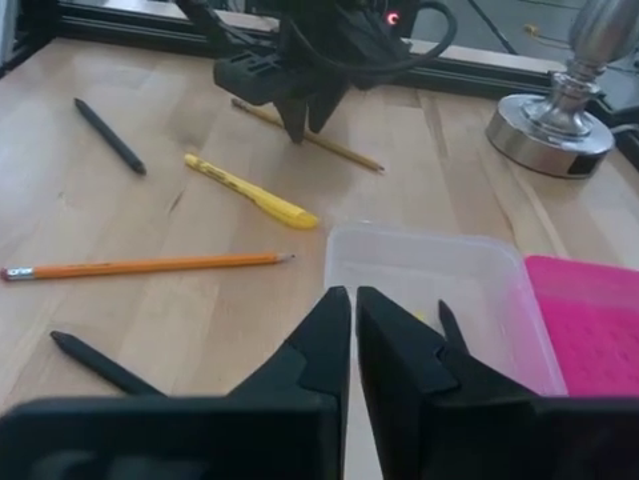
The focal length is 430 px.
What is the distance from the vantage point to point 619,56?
41.0cm

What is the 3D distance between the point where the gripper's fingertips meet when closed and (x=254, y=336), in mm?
172

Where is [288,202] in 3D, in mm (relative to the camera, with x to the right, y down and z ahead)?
(-25, -31, 352)

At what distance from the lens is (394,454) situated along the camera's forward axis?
78 mm

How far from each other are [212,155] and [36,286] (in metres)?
0.187

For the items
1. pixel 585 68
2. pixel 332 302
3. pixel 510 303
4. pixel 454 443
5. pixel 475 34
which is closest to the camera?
pixel 454 443

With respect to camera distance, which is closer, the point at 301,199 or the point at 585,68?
the point at 301,199

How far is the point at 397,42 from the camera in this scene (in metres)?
0.354

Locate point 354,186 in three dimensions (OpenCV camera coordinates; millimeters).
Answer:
(32, -49, 397)

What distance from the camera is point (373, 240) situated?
0.308 meters

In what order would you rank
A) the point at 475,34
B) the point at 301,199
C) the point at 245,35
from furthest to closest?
the point at 475,34
the point at 245,35
the point at 301,199

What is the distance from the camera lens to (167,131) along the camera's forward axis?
420 millimetres

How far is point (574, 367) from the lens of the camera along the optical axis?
280mm

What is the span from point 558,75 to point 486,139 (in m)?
0.094

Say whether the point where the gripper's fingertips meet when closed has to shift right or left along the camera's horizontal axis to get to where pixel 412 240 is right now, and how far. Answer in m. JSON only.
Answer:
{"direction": "right", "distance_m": 0.055}

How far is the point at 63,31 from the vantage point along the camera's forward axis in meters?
0.541

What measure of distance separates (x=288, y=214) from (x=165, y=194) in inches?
4.07

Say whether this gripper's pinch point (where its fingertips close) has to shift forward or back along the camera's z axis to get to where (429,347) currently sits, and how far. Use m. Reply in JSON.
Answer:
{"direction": "back", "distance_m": 0.036}

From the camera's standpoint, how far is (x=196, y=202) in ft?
1.154

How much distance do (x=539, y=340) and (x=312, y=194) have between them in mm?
212

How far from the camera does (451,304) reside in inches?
11.90

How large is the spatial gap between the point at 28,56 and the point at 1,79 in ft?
0.205

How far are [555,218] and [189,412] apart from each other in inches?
17.25

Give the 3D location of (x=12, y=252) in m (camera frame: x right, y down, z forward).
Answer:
(-0.208, 0.009, 0.288)

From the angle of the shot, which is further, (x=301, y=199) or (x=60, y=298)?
(x=301, y=199)

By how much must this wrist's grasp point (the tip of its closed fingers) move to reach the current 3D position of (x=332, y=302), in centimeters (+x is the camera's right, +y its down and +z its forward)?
(-0.7, -0.4, -1.3)

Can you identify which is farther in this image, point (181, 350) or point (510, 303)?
point (510, 303)
